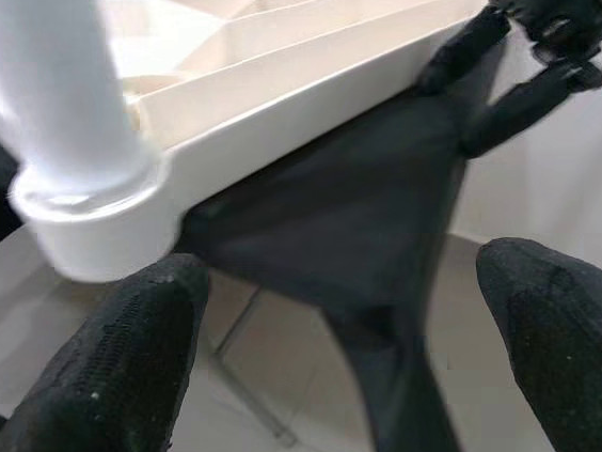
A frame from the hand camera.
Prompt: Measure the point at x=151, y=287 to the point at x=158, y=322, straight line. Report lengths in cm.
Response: 0.7cm

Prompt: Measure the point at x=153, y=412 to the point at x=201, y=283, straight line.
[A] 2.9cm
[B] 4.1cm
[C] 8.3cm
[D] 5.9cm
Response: A

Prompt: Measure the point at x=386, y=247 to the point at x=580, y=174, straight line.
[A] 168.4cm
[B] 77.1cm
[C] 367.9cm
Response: B

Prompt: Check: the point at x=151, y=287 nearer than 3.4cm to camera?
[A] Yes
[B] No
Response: B

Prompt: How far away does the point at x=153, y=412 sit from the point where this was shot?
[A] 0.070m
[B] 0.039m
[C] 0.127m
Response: A

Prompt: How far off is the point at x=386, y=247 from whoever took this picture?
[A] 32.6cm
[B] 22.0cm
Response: B

